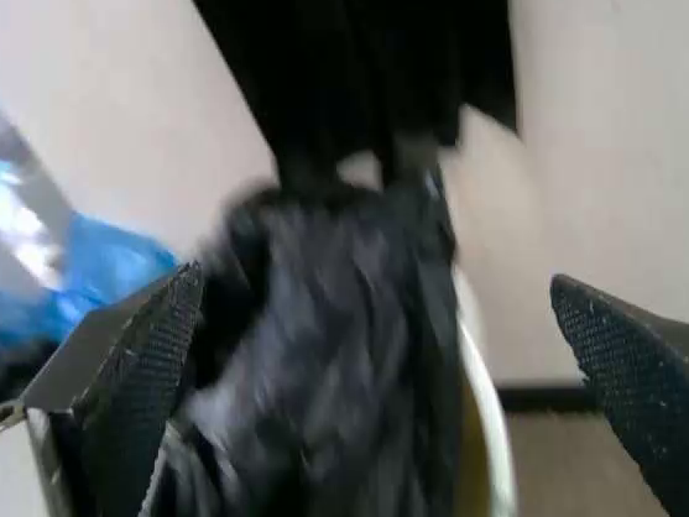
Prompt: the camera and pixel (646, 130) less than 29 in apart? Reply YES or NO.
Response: YES.

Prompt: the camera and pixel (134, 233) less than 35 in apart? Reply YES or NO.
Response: YES.

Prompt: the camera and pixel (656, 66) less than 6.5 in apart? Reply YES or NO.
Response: NO.

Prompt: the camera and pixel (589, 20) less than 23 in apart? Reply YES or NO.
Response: YES.

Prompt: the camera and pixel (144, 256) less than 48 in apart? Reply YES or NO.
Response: YES.

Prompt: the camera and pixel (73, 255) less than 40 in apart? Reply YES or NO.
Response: YES.

